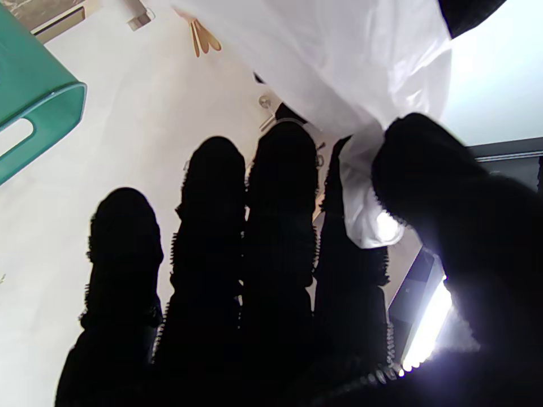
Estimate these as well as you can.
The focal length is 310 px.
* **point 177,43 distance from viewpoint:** 651 mm.
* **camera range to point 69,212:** 556 mm.
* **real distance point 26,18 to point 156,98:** 243 mm.
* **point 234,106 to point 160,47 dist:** 192 mm.
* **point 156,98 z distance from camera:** 631 mm.
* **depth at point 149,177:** 624 mm.
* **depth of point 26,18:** 413 mm.
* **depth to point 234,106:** 714 mm.
